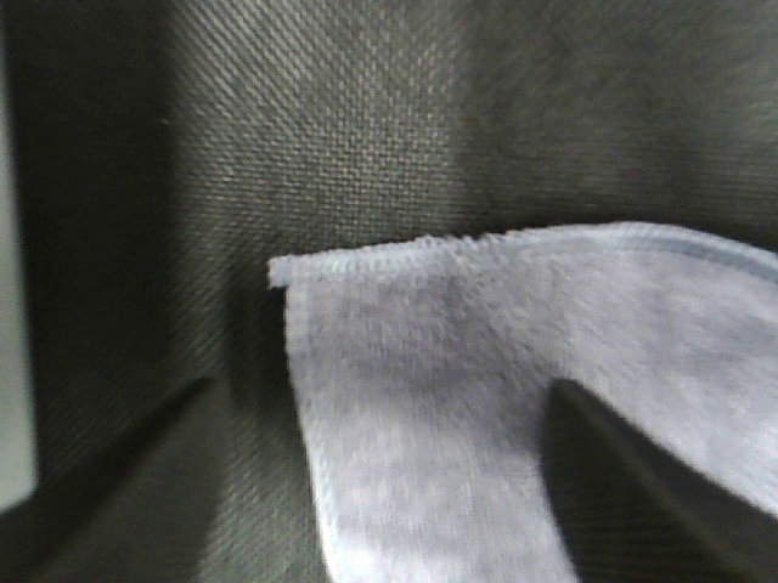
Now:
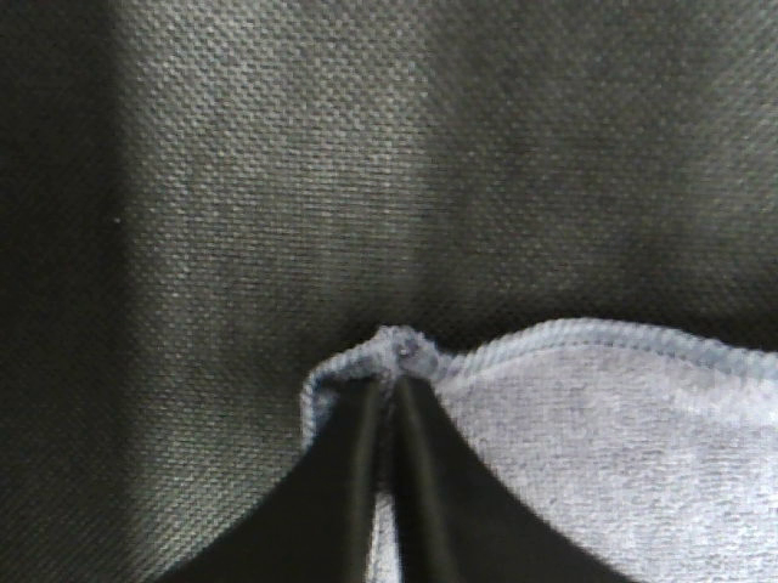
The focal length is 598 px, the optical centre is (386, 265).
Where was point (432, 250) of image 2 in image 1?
[473, 155]
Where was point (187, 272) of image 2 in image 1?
[232, 175]
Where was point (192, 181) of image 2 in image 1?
[239, 83]
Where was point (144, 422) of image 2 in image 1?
[187, 324]
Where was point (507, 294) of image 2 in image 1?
[548, 199]
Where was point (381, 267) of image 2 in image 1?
[421, 172]
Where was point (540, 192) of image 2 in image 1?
[584, 94]
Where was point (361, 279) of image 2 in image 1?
[402, 184]
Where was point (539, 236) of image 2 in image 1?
[580, 139]
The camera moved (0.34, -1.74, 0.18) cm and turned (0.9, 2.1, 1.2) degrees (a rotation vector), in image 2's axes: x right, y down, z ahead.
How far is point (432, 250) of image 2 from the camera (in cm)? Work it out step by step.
In image 1: (473, 155)
Lens distortion: small
Corrected for the turn = (473, 155) rotated by (-0.9, -2.1, -1.2) degrees = (448, 164)
Parallax in y = 164 − 250 = -86 px
Pixels from centre = 164 − 265 = -101 px
Depth = (focal length × move down − pixels from centre × move ahead) ÷ parallax = (598 × (-1.74) − (-101) × 0.18) ÷ (-86) = (-1040.52 − (-18.18)) ÷ (-86) = -1022.34 ÷ (-86) = 11.9 cm
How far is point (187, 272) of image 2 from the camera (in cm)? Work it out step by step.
In image 1: (232, 175)
Lens distortion: small
Corrected for the turn = (232, 175) rotated by (-0.9, -2.1, -1.2) degrees = (207, 187)
Parallax in y = 187 − 272 = -85 px
Pixels from centre = 187 − 265 = -78 px
Depth = (focal length × move down − pixels from centre × move ahead) ÷ parallax = (598 × (-1.74) − (-78) × 0.18) ÷ (-85) = (-1040.52 − (-14.04)) ÷ (-85) = -1026.48 ÷ (-85) = 12.1 cm
